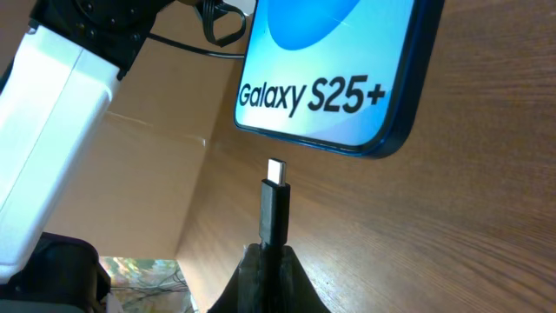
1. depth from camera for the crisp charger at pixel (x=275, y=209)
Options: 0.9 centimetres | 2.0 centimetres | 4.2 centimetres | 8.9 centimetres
8.9 centimetres
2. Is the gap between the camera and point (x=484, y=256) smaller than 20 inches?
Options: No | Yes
Yes
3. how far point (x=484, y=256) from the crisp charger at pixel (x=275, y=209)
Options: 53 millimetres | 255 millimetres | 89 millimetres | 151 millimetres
255 millimetres
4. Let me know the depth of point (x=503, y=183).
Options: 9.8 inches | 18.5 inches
9.8 inches
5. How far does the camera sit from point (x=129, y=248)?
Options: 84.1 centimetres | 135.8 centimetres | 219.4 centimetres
84.1 centimetres
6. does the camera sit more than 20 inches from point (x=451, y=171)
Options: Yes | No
No
